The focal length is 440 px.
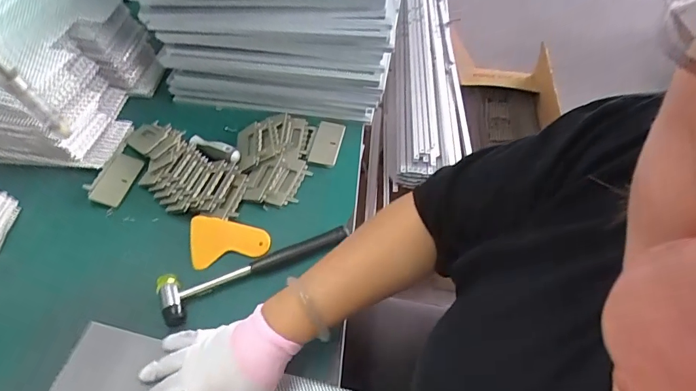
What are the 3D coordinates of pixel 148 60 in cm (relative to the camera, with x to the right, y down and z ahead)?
(-35.4, -23.9, 77.6)

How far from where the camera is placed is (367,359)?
0.607 m

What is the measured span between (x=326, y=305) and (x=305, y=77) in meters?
0.371

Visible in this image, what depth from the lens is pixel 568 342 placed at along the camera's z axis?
24.3cm

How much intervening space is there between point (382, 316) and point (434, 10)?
34.99 inches

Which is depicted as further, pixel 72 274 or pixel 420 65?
pixel 420 65

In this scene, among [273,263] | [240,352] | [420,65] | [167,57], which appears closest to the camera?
[240,352]

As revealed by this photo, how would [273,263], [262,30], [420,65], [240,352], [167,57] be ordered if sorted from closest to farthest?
[240,352], [273,263], [262,30], [167,57], [420,65]

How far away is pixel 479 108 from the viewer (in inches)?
48.43

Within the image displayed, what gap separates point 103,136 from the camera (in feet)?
2.227

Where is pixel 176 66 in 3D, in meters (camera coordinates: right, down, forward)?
(-0.273, -0.205, 0.694)

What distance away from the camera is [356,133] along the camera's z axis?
73.6 cm

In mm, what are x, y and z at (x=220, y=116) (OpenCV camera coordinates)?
(-220, -137, 756)

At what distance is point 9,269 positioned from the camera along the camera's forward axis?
1.849 ft

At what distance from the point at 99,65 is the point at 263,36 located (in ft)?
0.890

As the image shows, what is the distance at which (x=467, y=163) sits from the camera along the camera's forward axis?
0.418 meters

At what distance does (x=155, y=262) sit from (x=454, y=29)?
32.55 inches

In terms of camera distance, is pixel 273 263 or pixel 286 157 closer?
pixel 273 263

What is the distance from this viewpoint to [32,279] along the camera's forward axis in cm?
56.6

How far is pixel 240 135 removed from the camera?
0.696 meters

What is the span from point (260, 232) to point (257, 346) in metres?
0.186

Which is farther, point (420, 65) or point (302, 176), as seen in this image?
point (420, 65)

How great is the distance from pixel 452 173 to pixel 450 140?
0.762 metres
